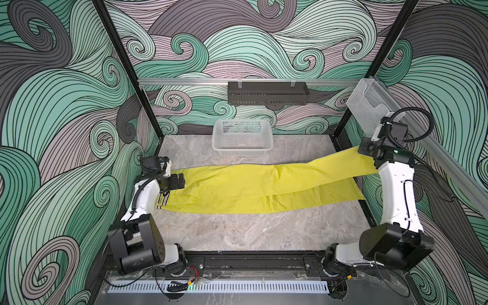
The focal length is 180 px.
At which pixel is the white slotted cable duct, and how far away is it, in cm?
(133, 286), 71.1 cm
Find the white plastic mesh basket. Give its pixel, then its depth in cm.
(232, 138), 121.4 cm
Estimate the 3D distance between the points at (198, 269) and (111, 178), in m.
0.536
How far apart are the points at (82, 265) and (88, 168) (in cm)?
34.5
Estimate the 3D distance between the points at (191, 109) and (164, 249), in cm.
83.8
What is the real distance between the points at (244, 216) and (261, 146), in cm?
45.7
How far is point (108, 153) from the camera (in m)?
0.789
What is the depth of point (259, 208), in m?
0.904
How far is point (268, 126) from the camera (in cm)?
116.6
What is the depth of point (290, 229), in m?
0.851
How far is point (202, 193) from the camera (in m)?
0.950
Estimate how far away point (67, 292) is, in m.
0.600
